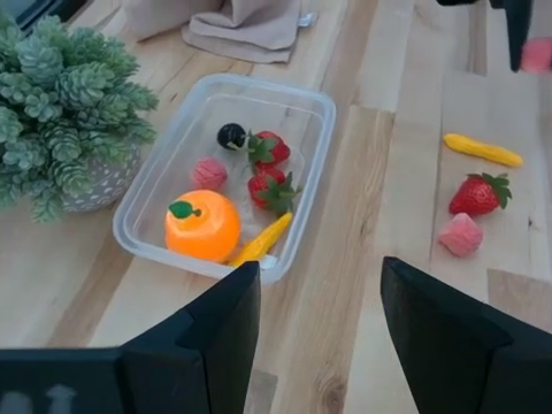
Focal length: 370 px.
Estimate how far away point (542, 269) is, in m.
0.280
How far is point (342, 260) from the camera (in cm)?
28.5
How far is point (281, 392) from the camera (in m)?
0.237
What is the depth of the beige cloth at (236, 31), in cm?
41.5
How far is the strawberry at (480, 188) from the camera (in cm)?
28.5
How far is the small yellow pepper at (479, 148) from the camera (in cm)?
31.1
